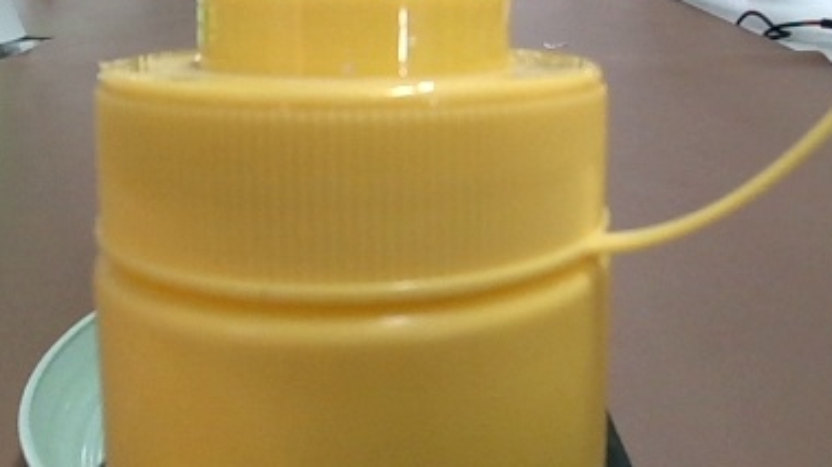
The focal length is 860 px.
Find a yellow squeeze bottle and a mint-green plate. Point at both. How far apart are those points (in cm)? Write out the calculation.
Yellow squeeze bottle: pixel (353, 274), depth: about 8.3 cm
Mint-green plate: pixel (58, 413), depth: about 28.3 cm
Offset across the image: about 14.6 cm
Depth offset = 28.3 - 8.3 = 20.0 cm
Total distance = sqrt(offset across the image^2 + depth offset^2) = sqrt(14.6^2 + 20.0^2) = 24.8 cm
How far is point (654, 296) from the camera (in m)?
0.405
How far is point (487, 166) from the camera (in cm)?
8.5
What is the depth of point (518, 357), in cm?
8.9
